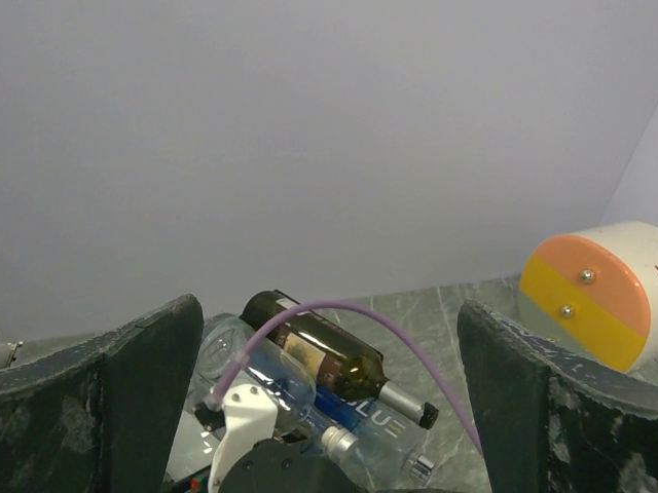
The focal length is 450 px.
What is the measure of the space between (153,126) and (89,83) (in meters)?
0.090

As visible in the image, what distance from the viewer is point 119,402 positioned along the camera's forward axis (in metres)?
0.094

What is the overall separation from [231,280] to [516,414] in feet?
2.448

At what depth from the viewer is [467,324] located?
13.4 cm

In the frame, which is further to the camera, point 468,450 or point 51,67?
point 468,450

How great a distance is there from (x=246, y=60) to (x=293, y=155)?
157mm

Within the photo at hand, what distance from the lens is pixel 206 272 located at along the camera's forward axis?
78.8 cm

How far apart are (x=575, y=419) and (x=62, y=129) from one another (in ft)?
2.273

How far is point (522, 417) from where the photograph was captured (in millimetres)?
93

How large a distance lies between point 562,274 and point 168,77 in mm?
668

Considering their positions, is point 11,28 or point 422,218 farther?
point 422,218

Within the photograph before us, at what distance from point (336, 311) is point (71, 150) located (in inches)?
20.28

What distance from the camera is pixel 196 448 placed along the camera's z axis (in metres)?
0.482

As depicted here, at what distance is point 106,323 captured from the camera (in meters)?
0.798

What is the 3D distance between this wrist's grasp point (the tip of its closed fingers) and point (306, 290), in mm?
721

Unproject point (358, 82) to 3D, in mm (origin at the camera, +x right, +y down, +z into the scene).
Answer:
(45, -246, 665)

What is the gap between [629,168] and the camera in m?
0.885

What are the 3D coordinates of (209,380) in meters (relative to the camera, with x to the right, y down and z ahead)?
(-0.143, 0.161, 0.536)

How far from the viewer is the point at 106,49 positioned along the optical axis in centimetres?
56.8

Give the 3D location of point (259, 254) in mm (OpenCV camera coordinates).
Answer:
(-122, 14, 795)

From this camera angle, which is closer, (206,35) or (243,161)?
(206,35)

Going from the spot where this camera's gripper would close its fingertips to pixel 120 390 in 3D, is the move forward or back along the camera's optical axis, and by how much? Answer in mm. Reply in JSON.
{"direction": "back", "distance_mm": 55}

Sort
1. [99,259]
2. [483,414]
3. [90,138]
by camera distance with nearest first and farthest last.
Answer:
[483,414]
[90,138]
[99,259]

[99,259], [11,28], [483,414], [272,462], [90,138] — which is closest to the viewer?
[483,414]

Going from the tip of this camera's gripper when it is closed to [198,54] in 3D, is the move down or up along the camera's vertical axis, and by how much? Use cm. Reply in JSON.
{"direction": "up", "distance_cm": 27.2}

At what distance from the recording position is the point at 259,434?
338mm

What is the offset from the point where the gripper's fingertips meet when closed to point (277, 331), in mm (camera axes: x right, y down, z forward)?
(-69, 95, 448)
